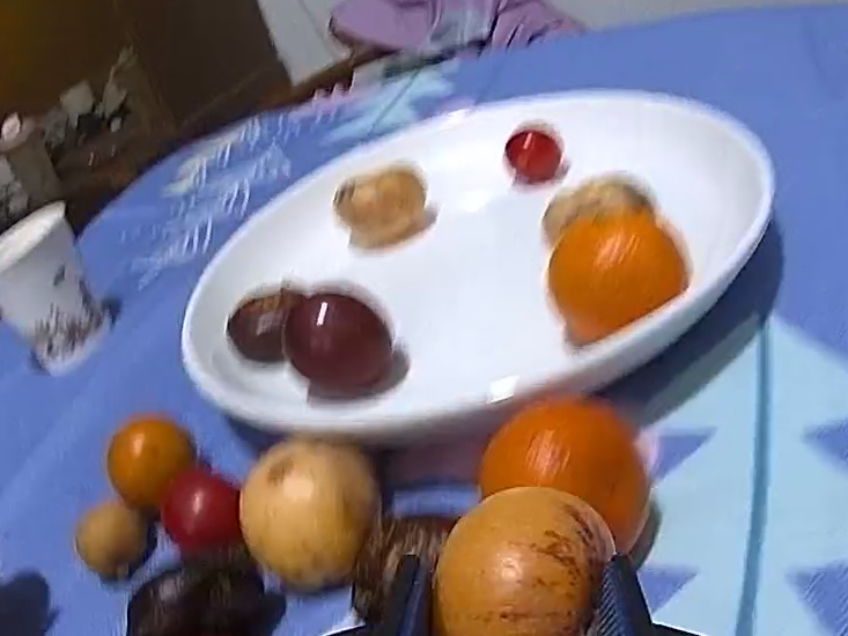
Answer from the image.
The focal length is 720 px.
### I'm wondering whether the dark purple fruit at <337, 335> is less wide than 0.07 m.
yes

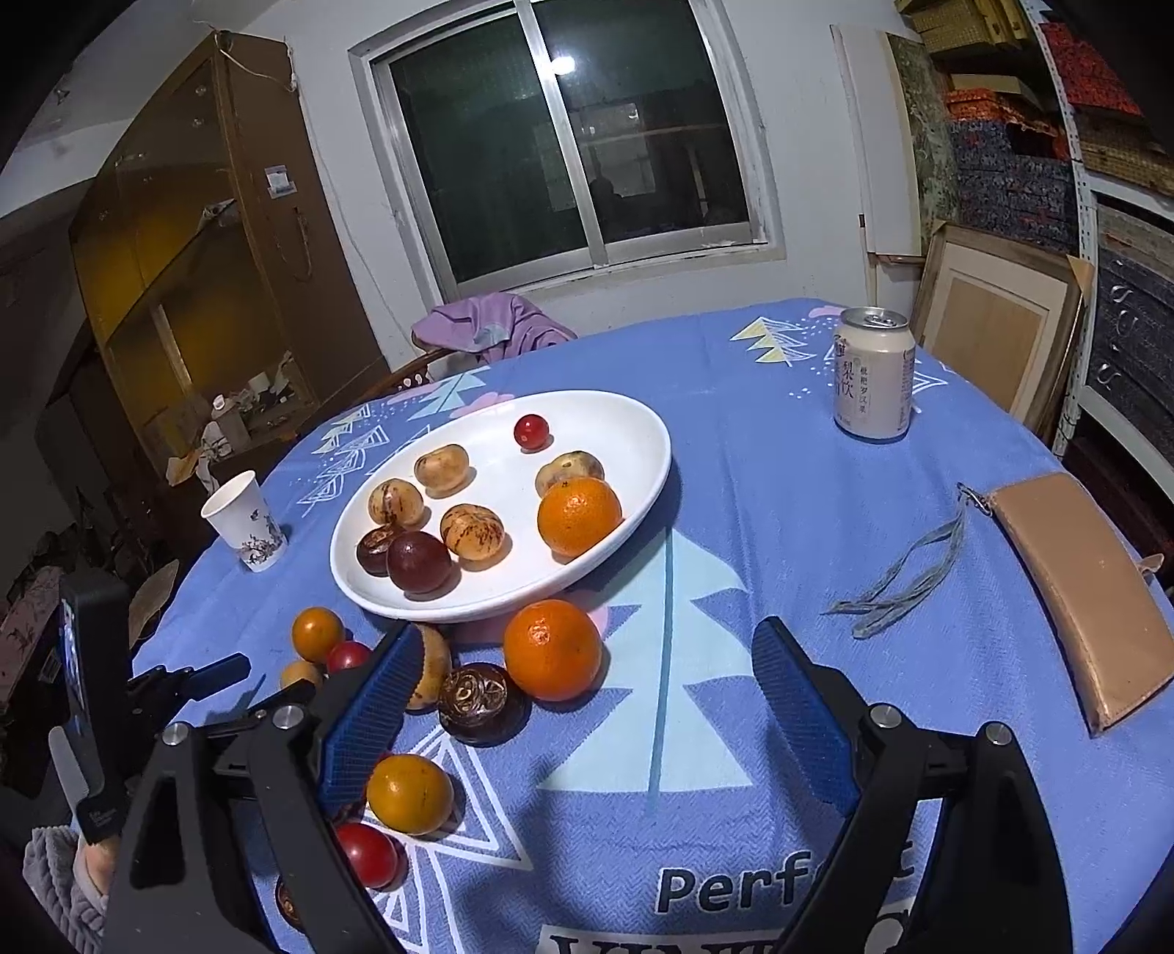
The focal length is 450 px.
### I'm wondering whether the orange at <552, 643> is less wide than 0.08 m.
yes

